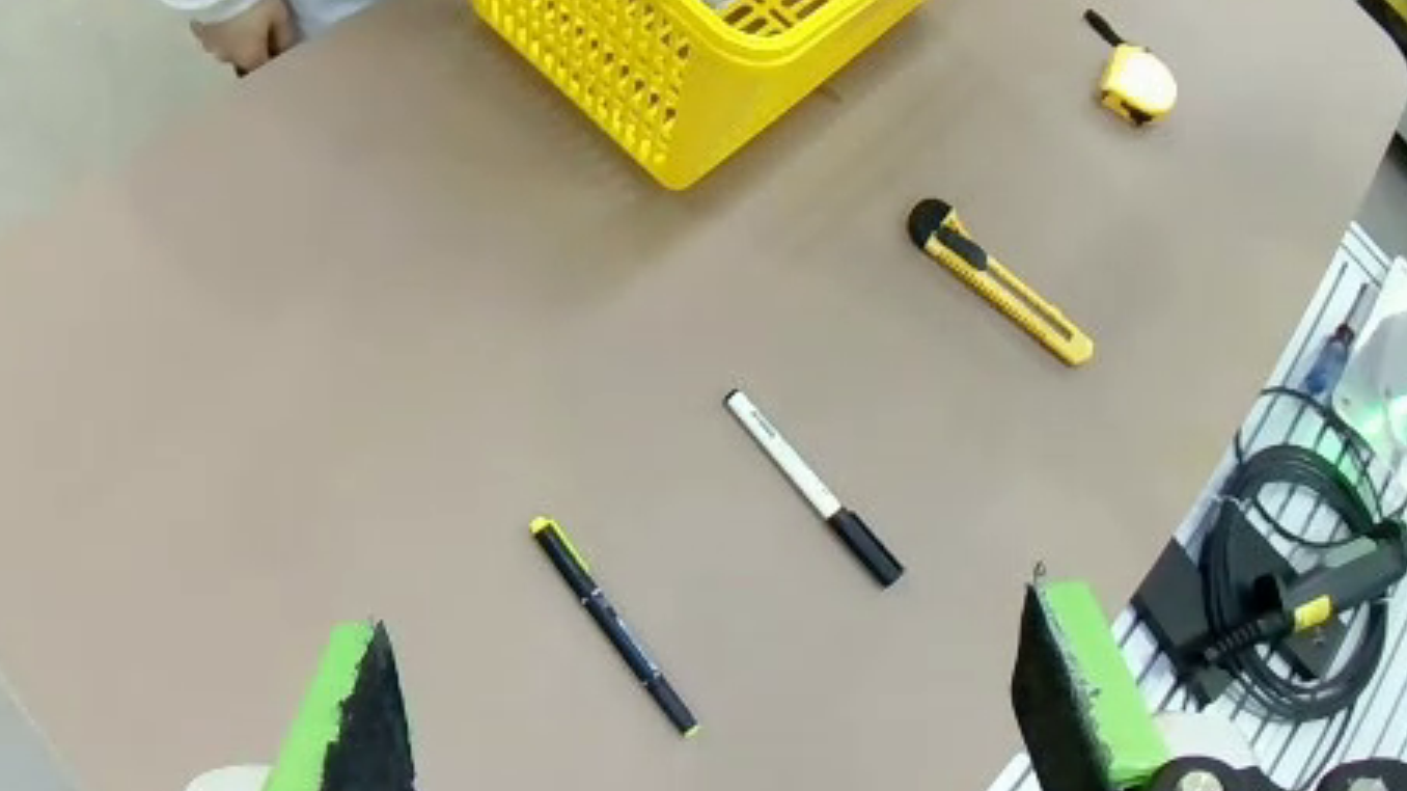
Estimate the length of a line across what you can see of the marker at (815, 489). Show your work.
Physical size ~ 13.7 cm
Opposite edges: (729, 393), (895, 579)
Size in the image = sqrt((895 - 729)**2 + (579 - 393)**2) = 249 px
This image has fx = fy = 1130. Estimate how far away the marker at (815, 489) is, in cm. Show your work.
Depth = focal length * physical size / size in the image = 1130 * 13.7 / 249 = 62.2 cm
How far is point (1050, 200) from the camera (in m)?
0.73
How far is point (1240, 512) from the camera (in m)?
0.80
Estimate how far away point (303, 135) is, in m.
0.65
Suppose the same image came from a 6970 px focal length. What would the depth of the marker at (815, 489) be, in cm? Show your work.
Depth = focal length * physical size / size in the image = 6970 * 13.7 / 249 = 383.5 cm
